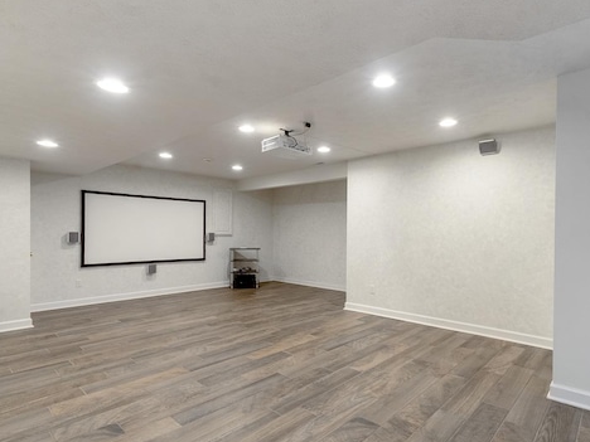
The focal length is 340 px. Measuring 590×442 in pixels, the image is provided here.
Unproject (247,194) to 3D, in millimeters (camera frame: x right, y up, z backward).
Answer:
(-1218, 688, -9335)

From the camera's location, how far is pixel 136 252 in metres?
7.37

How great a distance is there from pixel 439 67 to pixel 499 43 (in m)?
0.43

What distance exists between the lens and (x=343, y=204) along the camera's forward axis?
8.13m

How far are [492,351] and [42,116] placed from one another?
202 inches

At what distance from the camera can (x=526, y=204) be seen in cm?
401

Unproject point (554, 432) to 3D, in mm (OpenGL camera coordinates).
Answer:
(1742, -1424, -2107)

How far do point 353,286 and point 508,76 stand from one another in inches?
158

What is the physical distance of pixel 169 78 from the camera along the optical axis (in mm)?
2445

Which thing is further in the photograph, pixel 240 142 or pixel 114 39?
pixel 240 142

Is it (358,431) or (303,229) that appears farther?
(303,229)

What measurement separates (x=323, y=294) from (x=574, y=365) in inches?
212

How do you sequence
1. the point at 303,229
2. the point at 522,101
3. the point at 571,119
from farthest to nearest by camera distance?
the point at 303,229 → the point at 522,101 → the point at 571,119

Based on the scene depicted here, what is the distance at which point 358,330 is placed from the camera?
4601 mm

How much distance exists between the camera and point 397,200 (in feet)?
17.3

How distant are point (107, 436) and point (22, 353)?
2500mm

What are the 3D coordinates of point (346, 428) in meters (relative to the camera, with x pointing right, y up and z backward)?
(0.35, -1.42, -2.26)

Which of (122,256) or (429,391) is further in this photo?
(122,256)

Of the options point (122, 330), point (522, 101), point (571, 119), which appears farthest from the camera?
point (122, 330)

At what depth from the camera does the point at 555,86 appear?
9.16 feet

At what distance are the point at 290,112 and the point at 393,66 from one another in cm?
137

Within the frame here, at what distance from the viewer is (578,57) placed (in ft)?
7.62

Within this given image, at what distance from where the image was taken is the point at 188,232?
321 inches
